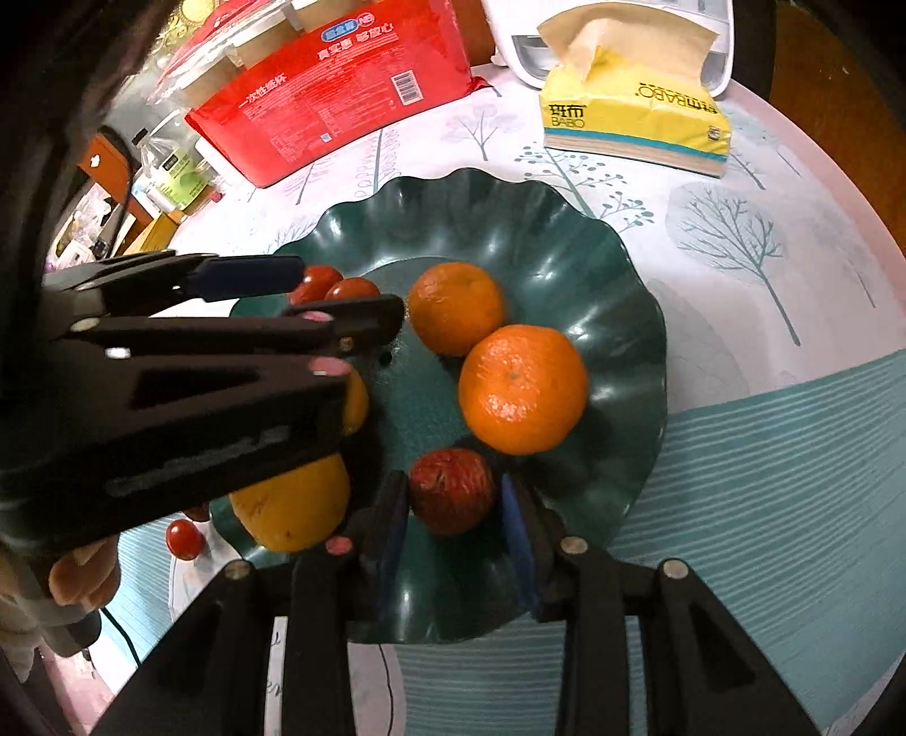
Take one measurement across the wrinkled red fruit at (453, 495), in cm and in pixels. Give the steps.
Actual size ≈ 3.1 cm
Endpoints: (436, 450), (467, 531)
Size in pixels = √((467 - 436)² + (531 - 450)²) = 87 px
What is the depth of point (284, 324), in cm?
7.6
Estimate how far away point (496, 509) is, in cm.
12.3
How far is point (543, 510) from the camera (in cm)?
9.5
